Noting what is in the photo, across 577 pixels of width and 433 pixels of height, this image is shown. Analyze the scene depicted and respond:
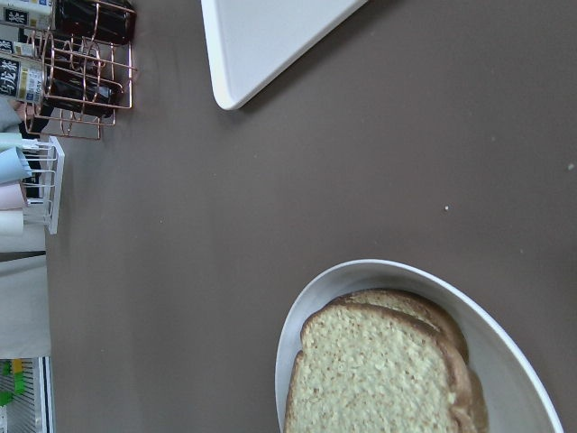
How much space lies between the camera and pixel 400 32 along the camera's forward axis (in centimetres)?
26.5

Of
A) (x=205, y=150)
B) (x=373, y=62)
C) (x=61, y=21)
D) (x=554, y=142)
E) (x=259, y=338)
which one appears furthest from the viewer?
(x=61, y=21)

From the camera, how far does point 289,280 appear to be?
0.352 meters

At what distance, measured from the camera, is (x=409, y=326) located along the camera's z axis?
8.42 inches

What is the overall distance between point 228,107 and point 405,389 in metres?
0.295

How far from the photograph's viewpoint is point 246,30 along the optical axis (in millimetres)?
397

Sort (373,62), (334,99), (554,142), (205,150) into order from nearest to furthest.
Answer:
(554,142), (373,62), (334,99), (205,150)

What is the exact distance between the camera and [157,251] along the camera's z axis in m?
0.570

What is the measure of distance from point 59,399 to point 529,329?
119.2cm

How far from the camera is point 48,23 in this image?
0.566 metres

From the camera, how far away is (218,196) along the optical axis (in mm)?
443

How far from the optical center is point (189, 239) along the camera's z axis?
49.6 cm

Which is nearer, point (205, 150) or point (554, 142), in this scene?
point (554, 142)

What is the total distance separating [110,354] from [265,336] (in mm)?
481

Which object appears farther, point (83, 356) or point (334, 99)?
point (83, 356)

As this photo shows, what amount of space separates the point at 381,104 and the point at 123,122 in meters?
0.526

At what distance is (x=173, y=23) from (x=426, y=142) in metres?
0.412

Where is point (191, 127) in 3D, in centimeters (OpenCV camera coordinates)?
(-11.5, -10.3, 49.0)

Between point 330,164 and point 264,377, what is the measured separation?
0.205m

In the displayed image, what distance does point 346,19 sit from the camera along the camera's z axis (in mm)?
301

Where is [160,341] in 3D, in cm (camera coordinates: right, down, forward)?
(-17.6, 17.1, 56.6)

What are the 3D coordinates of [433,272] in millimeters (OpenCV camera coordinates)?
(85, 34, 248)

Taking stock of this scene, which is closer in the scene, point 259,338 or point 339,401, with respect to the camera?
point 339,401
